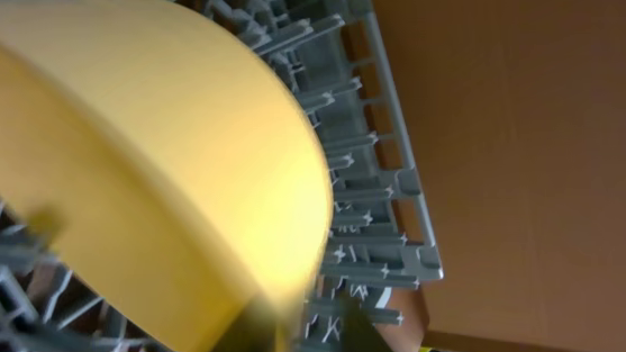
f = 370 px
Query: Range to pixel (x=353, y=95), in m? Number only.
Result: 0.394
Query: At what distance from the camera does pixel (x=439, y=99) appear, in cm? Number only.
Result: 49.6
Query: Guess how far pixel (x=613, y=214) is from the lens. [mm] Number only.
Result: 462
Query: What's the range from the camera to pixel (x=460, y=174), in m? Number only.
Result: 0.525
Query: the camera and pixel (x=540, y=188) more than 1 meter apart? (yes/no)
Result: no
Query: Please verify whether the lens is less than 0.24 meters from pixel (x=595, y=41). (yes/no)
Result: no
